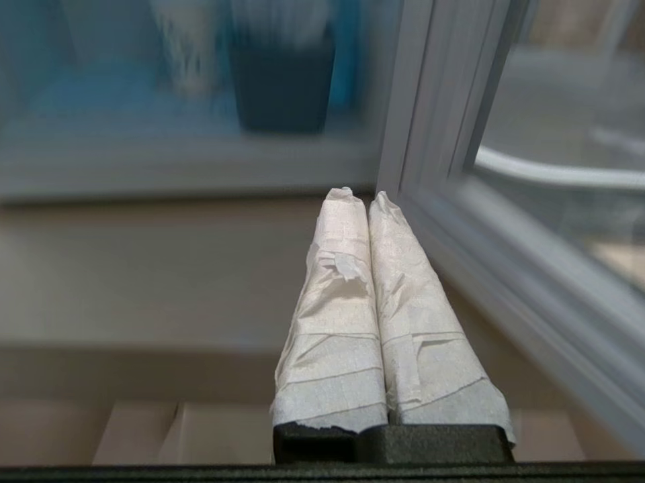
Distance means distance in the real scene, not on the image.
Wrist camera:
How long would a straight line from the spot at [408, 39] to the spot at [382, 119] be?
My estimate is 8.6 centimeters.
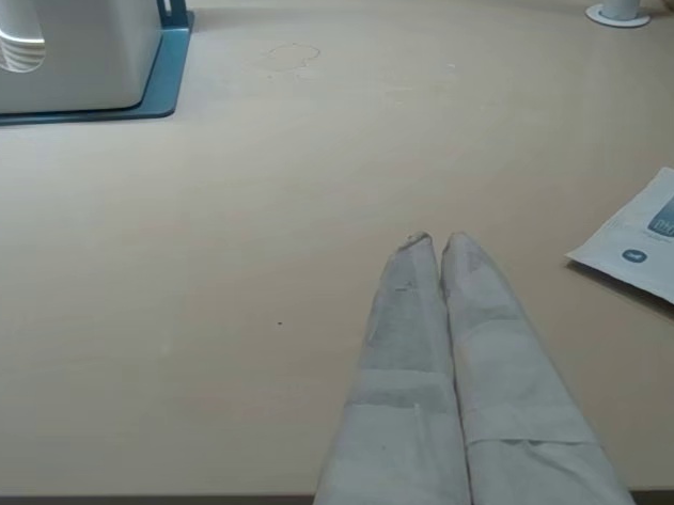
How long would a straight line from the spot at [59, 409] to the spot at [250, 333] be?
My estimate is 8.9 centimeters.
